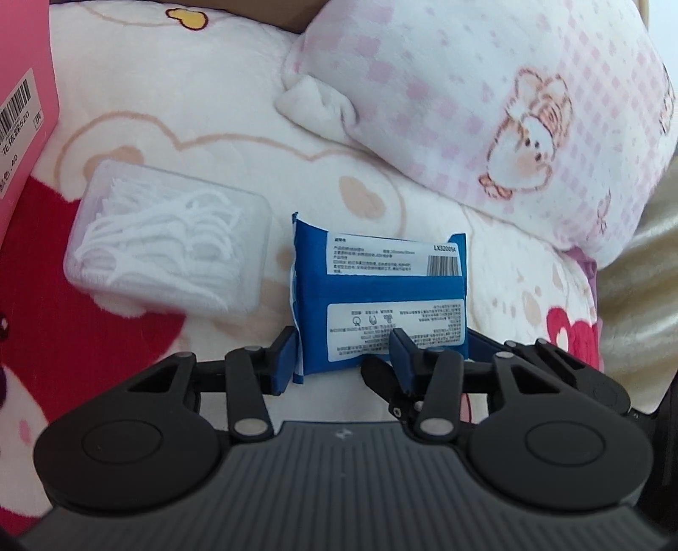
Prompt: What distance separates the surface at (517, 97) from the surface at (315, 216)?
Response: Measured point to point, the surface at (517, 97) and the surface at (315, 216) are 19.3 cm apart.

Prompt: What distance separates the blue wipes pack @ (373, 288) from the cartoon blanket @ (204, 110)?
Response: Measured point to point, the blue wipes pack @ (373, 288) and the cartoon blanket @ (204, 110) are 14.7 cm apart.

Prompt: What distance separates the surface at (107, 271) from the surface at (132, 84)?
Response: Measured point to point, the surface at (107, 271) and the surface at (132, 84) are 12.7 cm apart.

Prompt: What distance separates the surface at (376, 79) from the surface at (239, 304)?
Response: Measured point to point, the surface at (376, 79) and the surface at (239, 304) are 16.0 cm apart.

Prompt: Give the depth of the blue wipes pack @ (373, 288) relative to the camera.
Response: Relative to the camera, the blue wipes pack @ (373, 288) sits at a depth of 14.4 cm.

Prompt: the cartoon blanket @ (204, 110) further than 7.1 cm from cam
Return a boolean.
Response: true

